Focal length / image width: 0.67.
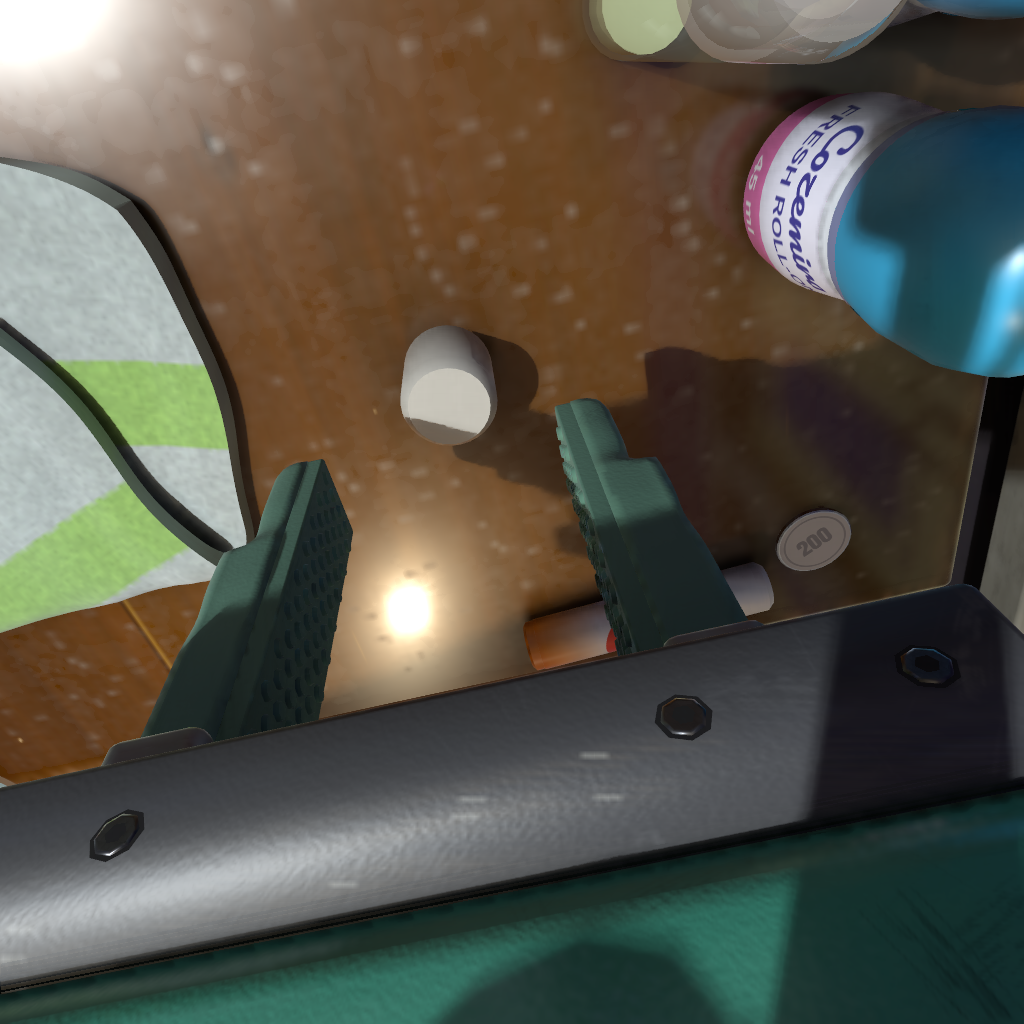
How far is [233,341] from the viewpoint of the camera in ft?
0.624

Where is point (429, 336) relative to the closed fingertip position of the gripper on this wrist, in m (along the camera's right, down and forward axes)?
(-0.009, -0.038, 0.036)

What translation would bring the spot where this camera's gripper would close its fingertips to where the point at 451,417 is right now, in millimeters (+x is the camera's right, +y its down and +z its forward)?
(-2, -15, 27)

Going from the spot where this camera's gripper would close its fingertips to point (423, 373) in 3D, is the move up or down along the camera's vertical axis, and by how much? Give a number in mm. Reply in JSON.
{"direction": "up", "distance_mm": 25}

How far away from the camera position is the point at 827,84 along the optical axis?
0.169 m

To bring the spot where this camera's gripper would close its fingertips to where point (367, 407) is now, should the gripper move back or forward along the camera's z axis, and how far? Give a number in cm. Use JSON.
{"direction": "forward", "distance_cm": 5.2}

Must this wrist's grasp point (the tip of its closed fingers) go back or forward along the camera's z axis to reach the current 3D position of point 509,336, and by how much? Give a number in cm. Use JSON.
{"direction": "forward", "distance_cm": 4.4}

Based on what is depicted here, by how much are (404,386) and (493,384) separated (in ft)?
0.074

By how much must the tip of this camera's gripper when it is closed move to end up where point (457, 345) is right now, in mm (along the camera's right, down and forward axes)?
(-1, -34, 29)

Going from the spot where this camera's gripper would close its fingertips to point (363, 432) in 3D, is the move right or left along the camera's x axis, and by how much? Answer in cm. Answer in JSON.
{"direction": "left", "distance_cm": 3.1}

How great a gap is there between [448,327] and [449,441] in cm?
3.4

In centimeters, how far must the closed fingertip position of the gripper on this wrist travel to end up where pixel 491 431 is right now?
6.3

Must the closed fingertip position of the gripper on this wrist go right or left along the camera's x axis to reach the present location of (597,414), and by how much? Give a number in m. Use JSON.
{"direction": "right", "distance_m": 0.030}

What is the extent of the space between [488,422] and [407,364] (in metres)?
0.027

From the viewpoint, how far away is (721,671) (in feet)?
0.204

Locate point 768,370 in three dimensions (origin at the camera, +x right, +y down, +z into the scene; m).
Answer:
(0.077, -0.043, 0.209)

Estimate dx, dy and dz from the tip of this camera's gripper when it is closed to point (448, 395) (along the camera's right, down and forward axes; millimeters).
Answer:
(-2, -20, 24)

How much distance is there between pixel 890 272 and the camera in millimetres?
119

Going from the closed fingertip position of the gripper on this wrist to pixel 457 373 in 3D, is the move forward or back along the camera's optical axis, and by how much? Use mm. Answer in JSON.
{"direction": "forward", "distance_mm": 21}

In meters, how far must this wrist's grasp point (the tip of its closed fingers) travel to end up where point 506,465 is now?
0.068
